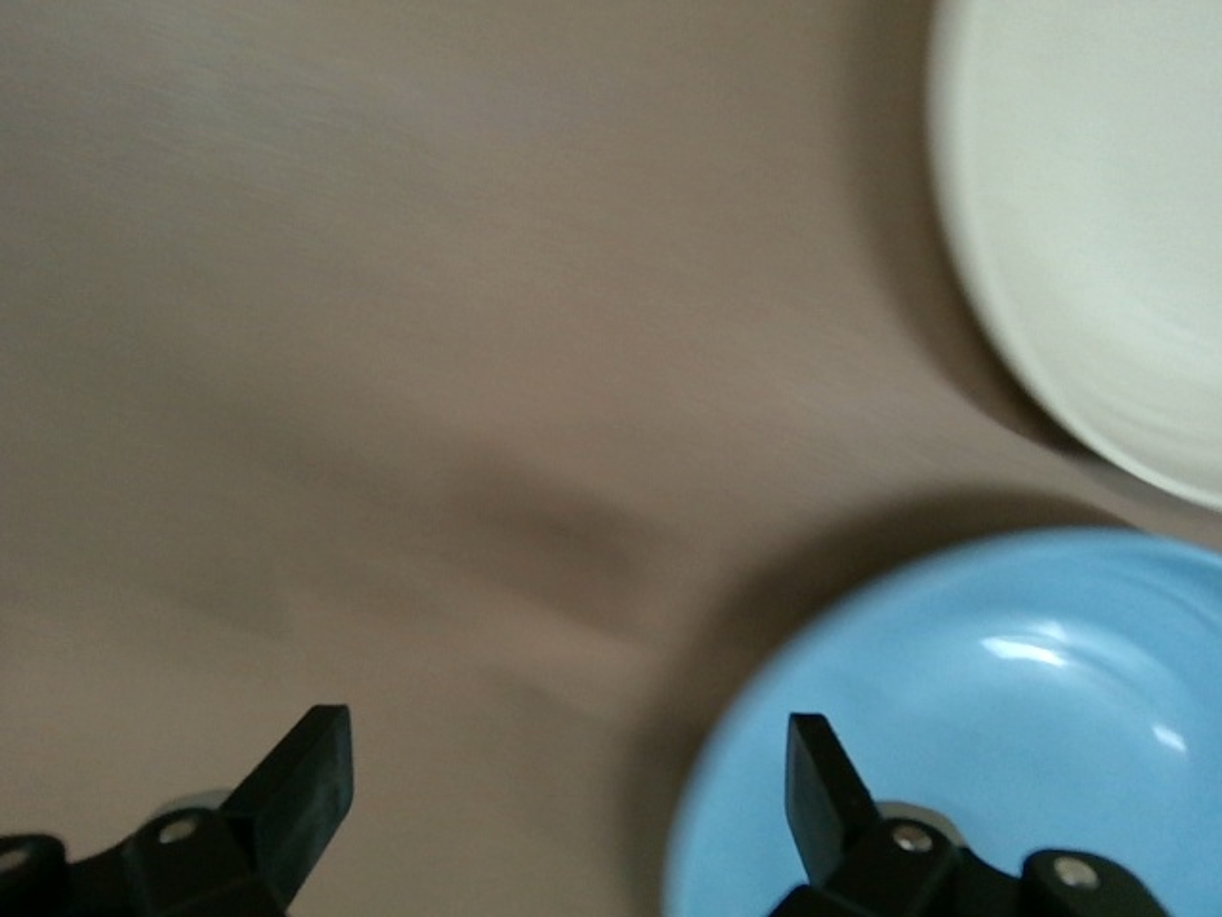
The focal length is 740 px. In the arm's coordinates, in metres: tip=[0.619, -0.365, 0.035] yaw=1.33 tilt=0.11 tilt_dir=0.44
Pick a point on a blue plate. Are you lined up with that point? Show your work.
Blue plate: pixel (1020, 686)
Spot straight below the gripper: (569, 664)
Gap right in the image: about 0.130 m
Gap up in the image: about -0.012 m
Image right, in the arm's axes = (cos(yaw), sin(yaw)) = (cos(1.33), sin(1.33)) = (0.238, 0.971)
Image up, in the arm's axes = (-sin(yaw), cos(yaw)) = (-0.971, 0.238)
Move = gap right * image right + gap up * image up = 0.130 * (0.238, 0.971) + (-0.012) * (-0.971, 0.238) = (0.043, 0.123) m
Goal = tip + move = (0.619, -0.365) + (0.043, 0.123) = (0.662, -0.242) m
Distance to move = sqrt(0.043^2 + 0.123^2) = 0.130 m
Lined up (within 0.02 m)? 0.130 >= 0.02, so no
